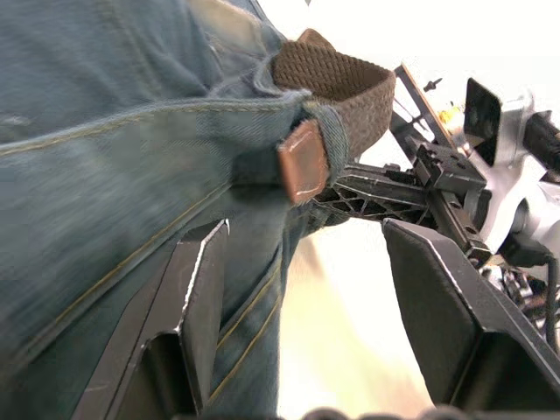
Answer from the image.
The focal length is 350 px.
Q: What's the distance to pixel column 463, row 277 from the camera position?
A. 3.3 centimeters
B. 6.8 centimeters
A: B
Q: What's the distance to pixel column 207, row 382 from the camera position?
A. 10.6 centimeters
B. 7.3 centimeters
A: B
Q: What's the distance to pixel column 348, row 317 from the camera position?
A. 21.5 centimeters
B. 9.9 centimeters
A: A
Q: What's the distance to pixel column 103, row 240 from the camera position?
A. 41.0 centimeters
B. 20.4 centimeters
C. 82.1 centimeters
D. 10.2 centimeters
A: D
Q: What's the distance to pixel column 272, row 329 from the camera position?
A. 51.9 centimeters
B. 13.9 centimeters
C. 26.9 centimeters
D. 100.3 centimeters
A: B
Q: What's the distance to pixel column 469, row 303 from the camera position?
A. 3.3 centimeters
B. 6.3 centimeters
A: B
